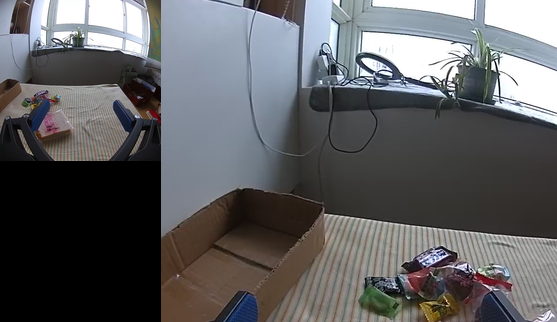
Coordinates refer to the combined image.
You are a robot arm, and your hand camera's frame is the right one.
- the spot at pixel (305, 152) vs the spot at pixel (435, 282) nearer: the spot at pixel (435, 282)
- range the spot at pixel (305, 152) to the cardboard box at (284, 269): 0.607 m
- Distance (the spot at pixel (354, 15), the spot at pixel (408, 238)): 1.347 m
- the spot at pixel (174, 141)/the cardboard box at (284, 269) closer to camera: the cardboard box at (284, 269)
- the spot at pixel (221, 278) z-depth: 0.282 m
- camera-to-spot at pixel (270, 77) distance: 0.606 m
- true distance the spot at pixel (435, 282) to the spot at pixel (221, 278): 0.268 m
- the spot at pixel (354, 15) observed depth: 1.344 m
